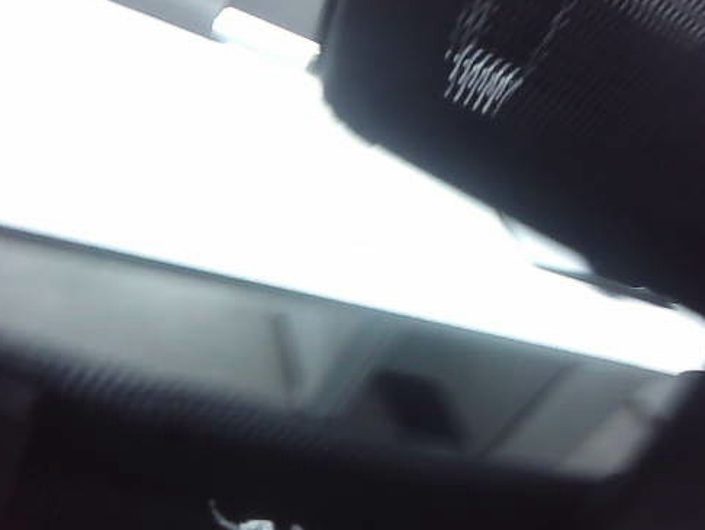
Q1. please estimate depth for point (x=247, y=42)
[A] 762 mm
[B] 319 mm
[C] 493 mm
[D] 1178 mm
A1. [D] 1178 mm

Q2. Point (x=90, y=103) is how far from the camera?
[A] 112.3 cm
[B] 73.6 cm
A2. [B] 73.6 cm

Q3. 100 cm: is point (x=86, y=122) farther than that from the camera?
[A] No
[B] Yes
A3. [A] No

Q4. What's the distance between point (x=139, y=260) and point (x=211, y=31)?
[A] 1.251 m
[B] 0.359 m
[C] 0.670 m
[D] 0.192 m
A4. [C] 0.670 m

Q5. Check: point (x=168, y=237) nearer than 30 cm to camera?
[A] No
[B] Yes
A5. [A] No

